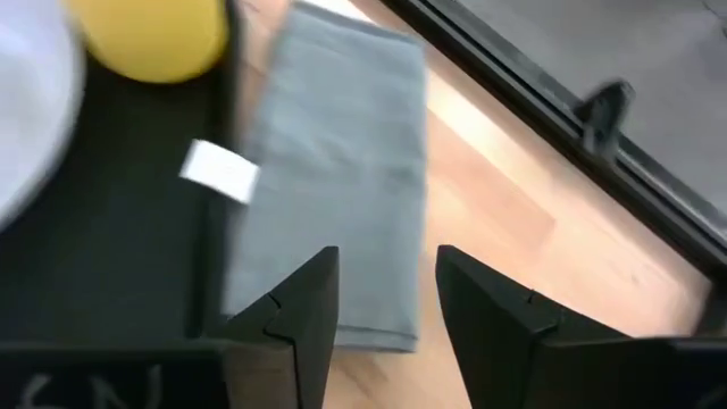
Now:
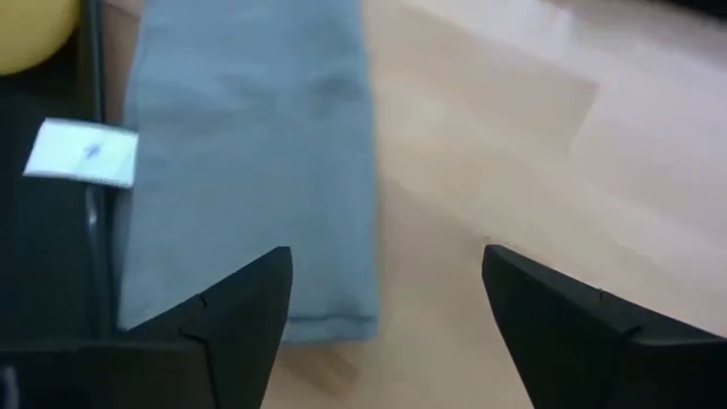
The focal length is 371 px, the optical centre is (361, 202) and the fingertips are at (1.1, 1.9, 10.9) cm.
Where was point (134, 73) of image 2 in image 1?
[259, 118]
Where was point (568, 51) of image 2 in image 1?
[545, 196]
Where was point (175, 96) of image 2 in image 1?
[290, 145]
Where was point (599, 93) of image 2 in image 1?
[556, 227]
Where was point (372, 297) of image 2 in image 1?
[417, 323]
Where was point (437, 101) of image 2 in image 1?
[466, 206]
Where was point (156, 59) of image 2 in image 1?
[280, 113]
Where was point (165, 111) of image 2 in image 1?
[281, 155]
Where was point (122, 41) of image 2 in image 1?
[246, 87]
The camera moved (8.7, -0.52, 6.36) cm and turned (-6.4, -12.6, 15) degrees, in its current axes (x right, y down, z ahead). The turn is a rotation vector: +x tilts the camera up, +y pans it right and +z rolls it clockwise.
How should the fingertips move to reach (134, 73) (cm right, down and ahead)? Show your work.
In image 1: (259, 118)
Lens distortion: small
With the camera's turn undone = (259, 118) rotated by (6.4, 12.6, -15) degrees = (317, 97)
Disparity in x = 317 − 134 = 183 px
Pixels from centre = 317 − 361 = -44 px
Depth = (focal length × move right − pixels from centre × move ahead) / disparity = (371 × 8.7 − (-44) × 6.36) / 183 = (3227.7 − (-279.84)) / 183 = 3507.54 / 183 = 19.2 cm
Right of the camera ≈ -11.9 cm
Down from the camera ≈ -6.8 cm
From the fingertips = (right, down, depth) − fingertips = (-11.9, -6.8, 19.2) − (1.1, 1.9, 10.9) = (-13.0, -8.7, 8.3) cm
Between the fingers? no
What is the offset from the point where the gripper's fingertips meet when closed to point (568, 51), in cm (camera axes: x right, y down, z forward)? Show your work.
In image 1: (545, 196)
Lens distortion: small
With the camera's turn undone = (545, 196) rotated by (6.4, 12.6, -15) degrees = (649, 83)
Disparity in x = 649 − 568 = 81 px
Pixels from centre = 649 − 361 = 288 px
Depth = (focal length × move right − pixels from centre × move ahead) / disparity = (371 × 8.7 − 288 × 6.36) / 81 = (3227.7 − 1831.68) / 81 = 1396.02 / 81 = 17.2 cm
Right of the camera ≈ 9.7 cm
Down from the camera ≈ -7.1 cm
From the fingertips = (right, down, depth) − fingertips = (9.7, -7.1, 17.2) − (1.1, 1.9, 10.9) = (8.6, -9.0, 6.3) cm
Between the fingers? no
